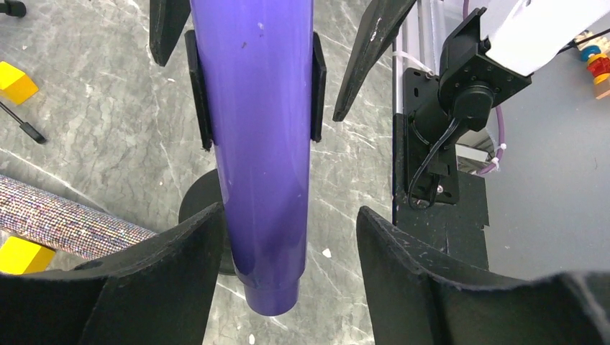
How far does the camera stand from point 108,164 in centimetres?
30.5

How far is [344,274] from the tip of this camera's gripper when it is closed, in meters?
0.193

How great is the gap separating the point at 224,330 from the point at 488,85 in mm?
328

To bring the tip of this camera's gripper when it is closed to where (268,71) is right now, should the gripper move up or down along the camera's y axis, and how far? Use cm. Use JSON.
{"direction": "up", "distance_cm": 4.5}

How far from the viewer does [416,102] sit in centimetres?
42.2

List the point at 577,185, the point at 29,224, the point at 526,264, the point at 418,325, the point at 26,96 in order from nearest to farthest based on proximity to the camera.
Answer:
the point at 418,325
the point at 29,224
the point at 26,96
the point at 526,264
the point at 577,185

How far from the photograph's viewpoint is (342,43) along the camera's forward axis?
1.480 feet

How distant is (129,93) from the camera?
0.341m

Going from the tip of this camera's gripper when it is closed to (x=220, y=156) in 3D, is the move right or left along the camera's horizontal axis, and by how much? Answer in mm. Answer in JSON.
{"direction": "left", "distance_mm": 22}

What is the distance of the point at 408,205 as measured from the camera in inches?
14.22

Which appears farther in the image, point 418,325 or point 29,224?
point 29,224

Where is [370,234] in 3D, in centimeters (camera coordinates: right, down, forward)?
(2.5, 2.3, 12.0)

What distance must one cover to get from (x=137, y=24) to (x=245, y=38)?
38.8 centimetres

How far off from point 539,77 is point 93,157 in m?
0.663

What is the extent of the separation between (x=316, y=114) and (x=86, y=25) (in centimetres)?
39.9

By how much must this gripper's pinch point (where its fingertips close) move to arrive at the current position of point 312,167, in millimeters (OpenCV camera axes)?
(16, -25, 207)

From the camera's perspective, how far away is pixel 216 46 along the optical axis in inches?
3.22

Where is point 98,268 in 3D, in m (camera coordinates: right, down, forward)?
(-0.048, 0.022, 0.071)

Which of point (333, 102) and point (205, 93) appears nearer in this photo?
point (205, 93)

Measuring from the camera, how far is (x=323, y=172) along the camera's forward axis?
35.7 cm

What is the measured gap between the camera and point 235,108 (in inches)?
3.55

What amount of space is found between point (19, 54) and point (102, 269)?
1.300 feet

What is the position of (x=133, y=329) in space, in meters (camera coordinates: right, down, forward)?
(-0.038, 0.034, 0.068)

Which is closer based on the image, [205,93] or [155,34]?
[205,93]

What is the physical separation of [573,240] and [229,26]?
50.4 centimetres

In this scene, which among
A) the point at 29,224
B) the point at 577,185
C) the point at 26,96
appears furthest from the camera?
the point at 577,185

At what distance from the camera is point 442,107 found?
33.4 cm
